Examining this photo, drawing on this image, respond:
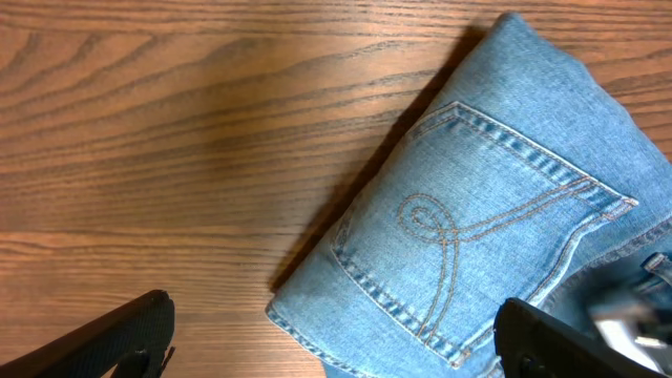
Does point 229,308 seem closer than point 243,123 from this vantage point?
No

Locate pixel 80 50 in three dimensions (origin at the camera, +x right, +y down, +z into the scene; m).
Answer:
(-0.143, -0.078, 0.188)

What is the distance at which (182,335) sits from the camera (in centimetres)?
26.5

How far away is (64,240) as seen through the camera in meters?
0.230

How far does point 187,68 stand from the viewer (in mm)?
195

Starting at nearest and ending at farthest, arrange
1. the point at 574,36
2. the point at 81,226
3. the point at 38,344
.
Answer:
the point at 574,36
the point at 81,226
the point at 38,344

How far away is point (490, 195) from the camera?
177mm

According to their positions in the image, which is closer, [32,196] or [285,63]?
[285,63]

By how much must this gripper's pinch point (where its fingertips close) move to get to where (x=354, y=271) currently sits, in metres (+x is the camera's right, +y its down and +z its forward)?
(0.011, 0.013, 0.102)

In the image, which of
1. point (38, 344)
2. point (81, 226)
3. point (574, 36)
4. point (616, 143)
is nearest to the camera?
point (616, 143)

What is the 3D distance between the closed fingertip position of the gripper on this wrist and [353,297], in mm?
109

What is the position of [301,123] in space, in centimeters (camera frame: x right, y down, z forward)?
(-2.2, -4.1, 21.0)

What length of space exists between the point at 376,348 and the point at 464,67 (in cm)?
16.8

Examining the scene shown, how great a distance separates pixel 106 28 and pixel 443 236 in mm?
216

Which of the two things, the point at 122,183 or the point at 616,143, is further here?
the point at 122,183

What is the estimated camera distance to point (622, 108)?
0.564 ft

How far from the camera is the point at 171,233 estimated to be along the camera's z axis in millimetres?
233

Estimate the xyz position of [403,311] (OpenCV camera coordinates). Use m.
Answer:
(0.038, 0.069, 0.194)

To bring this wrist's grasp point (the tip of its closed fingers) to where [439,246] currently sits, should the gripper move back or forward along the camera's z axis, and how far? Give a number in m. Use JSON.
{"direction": "forward", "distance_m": 0.090}

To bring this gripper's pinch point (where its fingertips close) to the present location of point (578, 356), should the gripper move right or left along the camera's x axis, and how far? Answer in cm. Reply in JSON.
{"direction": "right", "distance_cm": 4.7}

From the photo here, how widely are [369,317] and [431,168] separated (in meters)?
0.094

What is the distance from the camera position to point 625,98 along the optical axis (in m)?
0.215

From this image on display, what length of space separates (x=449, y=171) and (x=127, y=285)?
0.771 ft

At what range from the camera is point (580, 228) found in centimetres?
17.7

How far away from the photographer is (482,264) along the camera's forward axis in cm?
18.2

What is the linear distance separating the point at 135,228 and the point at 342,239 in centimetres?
14.2

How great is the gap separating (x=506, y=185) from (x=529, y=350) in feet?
0.366
